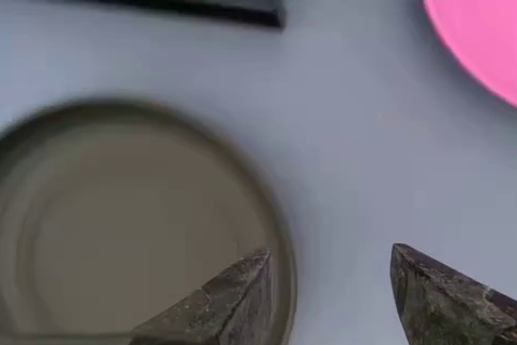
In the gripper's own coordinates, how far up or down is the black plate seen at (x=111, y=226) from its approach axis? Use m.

0.029 down

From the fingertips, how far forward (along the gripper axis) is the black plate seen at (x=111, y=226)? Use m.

0.087

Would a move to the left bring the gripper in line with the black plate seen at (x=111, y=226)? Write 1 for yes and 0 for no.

1

